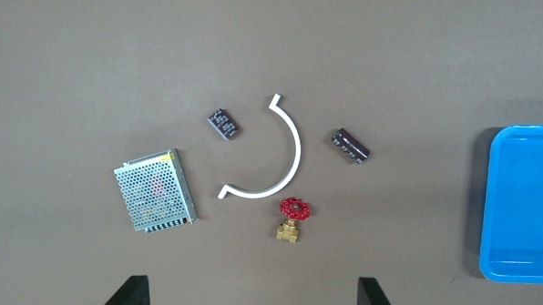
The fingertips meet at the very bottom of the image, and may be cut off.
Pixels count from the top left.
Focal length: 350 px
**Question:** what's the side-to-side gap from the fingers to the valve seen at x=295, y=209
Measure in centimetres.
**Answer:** Approximately 4.3 cm right.

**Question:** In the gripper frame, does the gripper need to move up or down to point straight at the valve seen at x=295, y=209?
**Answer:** It's down.

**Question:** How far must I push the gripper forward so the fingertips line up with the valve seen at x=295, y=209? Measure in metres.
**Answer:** Around 0.420 m forward.

